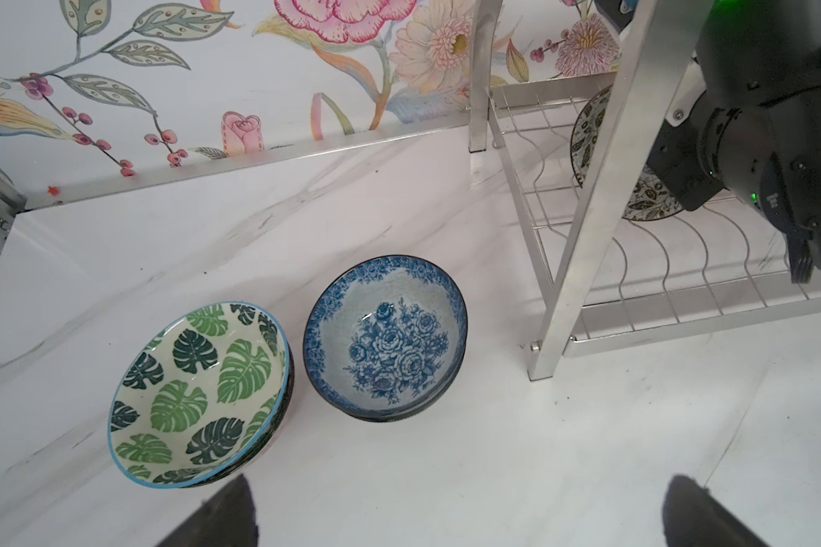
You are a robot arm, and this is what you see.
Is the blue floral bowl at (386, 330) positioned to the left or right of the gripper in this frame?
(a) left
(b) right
a
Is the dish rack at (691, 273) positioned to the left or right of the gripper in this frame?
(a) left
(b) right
b
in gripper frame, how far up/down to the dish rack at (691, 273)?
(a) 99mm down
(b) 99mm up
a
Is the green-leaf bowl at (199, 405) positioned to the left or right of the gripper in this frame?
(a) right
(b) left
b
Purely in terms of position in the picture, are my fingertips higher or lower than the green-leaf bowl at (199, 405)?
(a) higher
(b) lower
b
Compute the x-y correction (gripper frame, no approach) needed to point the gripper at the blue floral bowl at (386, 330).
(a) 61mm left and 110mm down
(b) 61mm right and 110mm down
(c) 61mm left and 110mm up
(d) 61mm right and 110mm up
a
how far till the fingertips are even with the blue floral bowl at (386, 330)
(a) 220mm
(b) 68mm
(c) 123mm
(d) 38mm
a
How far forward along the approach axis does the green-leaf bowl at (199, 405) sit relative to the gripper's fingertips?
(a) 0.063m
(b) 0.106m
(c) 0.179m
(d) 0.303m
c
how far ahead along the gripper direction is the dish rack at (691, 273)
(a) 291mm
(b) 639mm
a
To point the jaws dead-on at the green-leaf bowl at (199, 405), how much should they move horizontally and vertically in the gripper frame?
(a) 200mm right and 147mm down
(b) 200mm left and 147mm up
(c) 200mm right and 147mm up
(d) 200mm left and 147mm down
d
